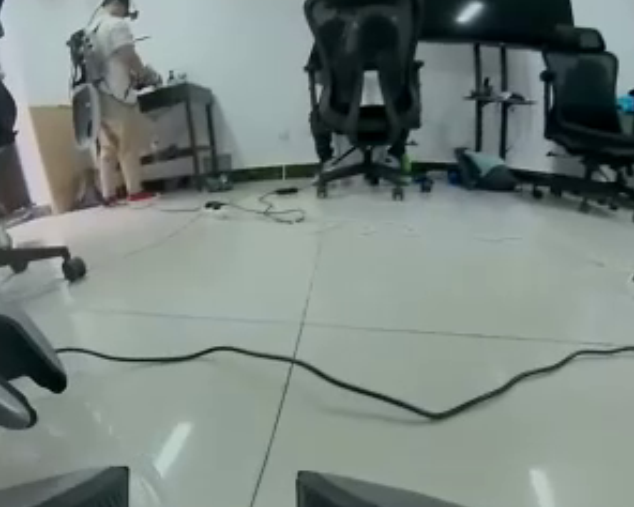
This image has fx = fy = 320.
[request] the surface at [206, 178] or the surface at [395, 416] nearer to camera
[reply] The surface at [395, 416] is closest.
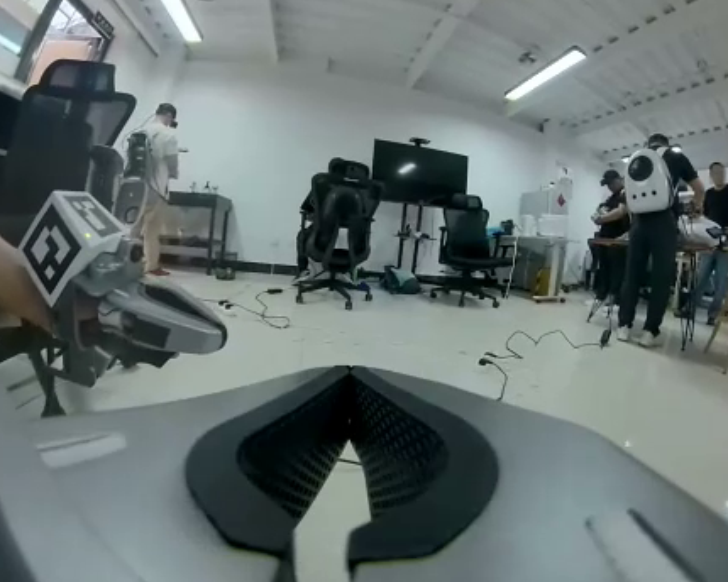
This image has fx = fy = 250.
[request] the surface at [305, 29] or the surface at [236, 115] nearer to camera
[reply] The surface at [305, 29] is closest.
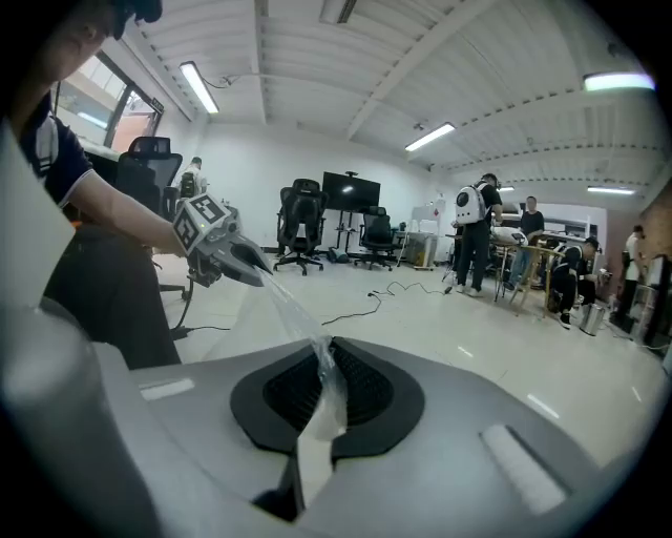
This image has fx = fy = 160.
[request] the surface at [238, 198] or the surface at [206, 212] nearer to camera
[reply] The surface at [206, 212] is closest.
